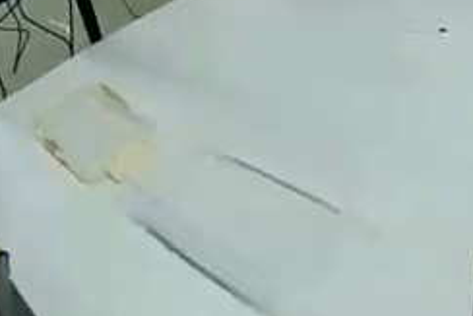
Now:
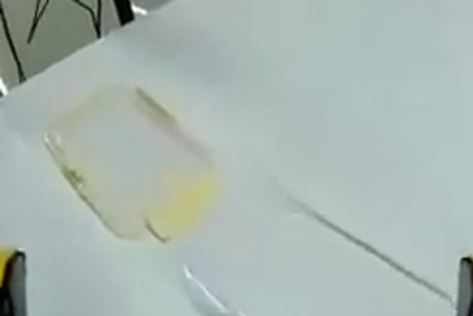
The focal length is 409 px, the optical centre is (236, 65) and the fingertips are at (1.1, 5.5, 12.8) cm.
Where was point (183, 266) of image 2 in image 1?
[132, 198]
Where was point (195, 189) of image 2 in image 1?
[143, 148]
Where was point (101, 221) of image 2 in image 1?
[72, 174]
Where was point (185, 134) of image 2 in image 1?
[134, 111]
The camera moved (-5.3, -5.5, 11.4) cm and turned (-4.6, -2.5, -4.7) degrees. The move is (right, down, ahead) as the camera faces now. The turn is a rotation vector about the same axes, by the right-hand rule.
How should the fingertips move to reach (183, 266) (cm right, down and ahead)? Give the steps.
Match in image 1: (132, 198)
Lens distortion: too large to triangulate
Depth by eye ~ 26.3 cm
Right of the camera ~ -3.8 cm
Down from the camera ~ 14.2 cm
Offset = (right, down, depth) - fingertips = (-3.8, 14.2, 26.3) - (1.1, 5.5, 12.8) = (-4.9, 8.7, 13.5) cm
Between the fingers? no
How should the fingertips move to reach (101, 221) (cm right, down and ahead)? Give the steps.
Match in image 1: (72, 174)
Lens distortion: noticeable, but triangulation still works here
With the camera's turn undone = (72, 174) rotated by (4.6, 2.5, 4.7) degrees = (88, 126)
Disparity in y = 126 - 221 = -95 px
Pixels from centre = 126 - 65 = 61 px
Depth = (focal length * move down - pixels from centre * move ahead) / disparity = (409 * (-5.5) - 61 * 11.4) / (-95) = (-2249.5 - 695.4) / (-95) = -2944.9 / (-95) = 31.0 cm
Right of the camera ~ -11.2 cm
Down from the camera ~ 13.0 cm
Offset = (right, down, depth) - fingertips = (-11.2, 13.0, 31.0) - (1.1, 5.5, 12.8) = (-12.3, 7.5, 18.2) cm
Between the fingers? no
